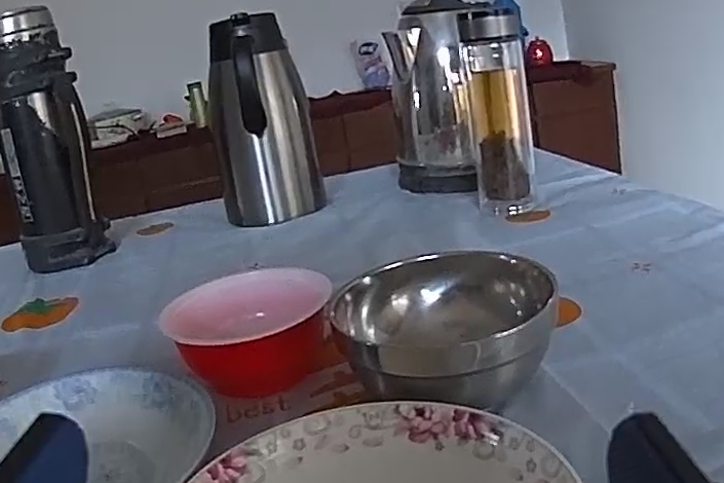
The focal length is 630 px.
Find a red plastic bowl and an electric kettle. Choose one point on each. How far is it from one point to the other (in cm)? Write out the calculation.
Red plastic bowl: at (268, 341), depth ≈ 35.9 cm
Electric kettle: at (257, 95), depth ≈ 68.2 cm
Offset across the image ≈ 22.5 cm
Depth offset = 68.2 - 35.9 = 32.3 cm
Straight-line distance = √(offset across the image² + depth offset²) = √(22.5² + 32.3²) = 39.4 cm
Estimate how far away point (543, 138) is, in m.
2.548
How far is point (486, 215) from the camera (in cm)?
67.1
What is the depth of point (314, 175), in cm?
79.1
